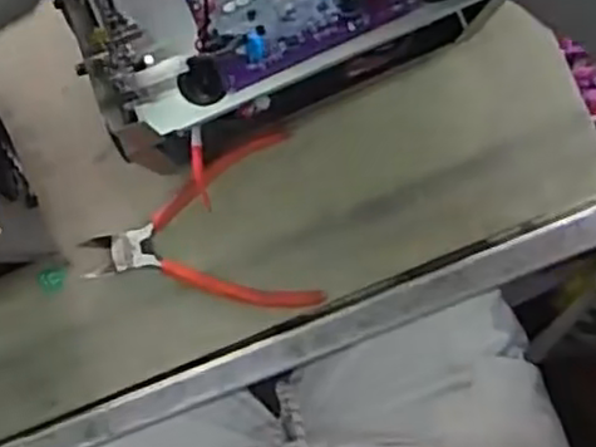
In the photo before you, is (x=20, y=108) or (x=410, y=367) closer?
(x=20, y=108)

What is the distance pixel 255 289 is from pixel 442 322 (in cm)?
16.2

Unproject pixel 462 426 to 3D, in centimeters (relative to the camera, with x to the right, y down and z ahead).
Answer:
(11.5, 14.4, 62.0)

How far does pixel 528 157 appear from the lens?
56.9cm

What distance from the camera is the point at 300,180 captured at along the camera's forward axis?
53.9 centimetres

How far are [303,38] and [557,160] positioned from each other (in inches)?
9.07

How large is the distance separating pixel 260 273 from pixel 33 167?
165 mm

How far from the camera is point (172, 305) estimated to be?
1.760ft

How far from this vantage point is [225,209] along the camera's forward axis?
0.553 metres

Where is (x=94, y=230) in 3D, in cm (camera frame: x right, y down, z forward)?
(-13.2, 0.4, 54.1)

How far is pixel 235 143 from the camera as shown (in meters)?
0.526

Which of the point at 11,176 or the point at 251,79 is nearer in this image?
the point at 251,79

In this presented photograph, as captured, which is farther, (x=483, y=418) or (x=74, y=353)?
(x=483, y=418)

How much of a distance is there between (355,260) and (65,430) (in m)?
0.215

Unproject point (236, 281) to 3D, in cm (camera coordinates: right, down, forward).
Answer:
(-4.2, 3.9, 56.7)

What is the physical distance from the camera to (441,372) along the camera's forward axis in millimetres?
638

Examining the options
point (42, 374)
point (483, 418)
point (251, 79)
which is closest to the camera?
point (251, 79)

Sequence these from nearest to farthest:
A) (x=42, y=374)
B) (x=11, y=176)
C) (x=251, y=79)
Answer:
1. (x=251, y=79)
2. (x=11, y=176)
3. (x=42, y=374)

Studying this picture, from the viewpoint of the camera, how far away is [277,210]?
54.9 cm

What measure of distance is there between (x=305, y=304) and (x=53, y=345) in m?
0.167

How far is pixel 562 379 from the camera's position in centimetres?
122.0

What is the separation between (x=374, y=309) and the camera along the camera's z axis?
53.6cm

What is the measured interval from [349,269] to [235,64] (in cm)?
19.2
